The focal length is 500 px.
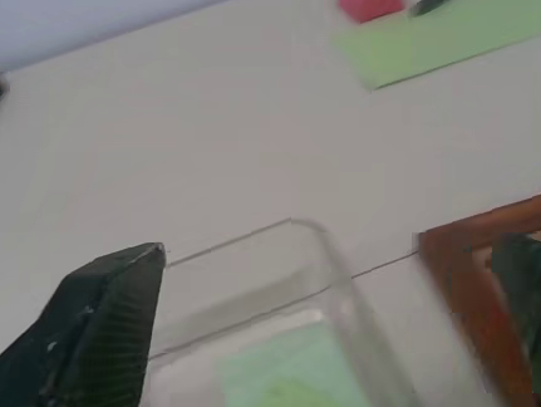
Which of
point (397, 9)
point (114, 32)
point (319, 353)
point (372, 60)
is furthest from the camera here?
point (114, 32)

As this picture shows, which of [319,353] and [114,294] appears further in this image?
[319,353]

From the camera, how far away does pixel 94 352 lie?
2.64 inches

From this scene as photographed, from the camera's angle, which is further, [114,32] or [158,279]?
[114,32]

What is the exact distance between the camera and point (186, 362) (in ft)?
0.72

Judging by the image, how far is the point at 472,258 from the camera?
0.715 feet

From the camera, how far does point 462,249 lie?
0.22 metres

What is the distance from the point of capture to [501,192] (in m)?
0.25

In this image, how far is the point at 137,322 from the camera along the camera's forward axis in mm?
84

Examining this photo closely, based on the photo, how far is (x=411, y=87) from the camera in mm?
346

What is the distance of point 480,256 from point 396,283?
3.9 centimetres

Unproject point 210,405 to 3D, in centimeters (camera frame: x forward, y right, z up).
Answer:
(20.2, -2.5, -8.3)

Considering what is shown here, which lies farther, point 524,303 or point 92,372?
point 524,303

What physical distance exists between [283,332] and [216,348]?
0.101 feet

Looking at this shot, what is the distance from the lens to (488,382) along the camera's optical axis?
0.602 feet

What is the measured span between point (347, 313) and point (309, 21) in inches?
12.78

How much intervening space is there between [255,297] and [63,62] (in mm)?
403

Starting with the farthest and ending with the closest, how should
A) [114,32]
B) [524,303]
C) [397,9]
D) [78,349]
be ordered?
[114,32] → [397,9] → [524,303] → [78,349]

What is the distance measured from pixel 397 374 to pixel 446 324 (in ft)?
0.10

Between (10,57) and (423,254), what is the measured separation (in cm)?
49.6

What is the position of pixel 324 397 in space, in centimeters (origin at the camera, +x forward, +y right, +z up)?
(19.0, 2.1, -7.6)

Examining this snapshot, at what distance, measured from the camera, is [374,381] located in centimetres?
19.3

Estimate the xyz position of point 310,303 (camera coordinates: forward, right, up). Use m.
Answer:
(0.225, 0.018, -0.046)
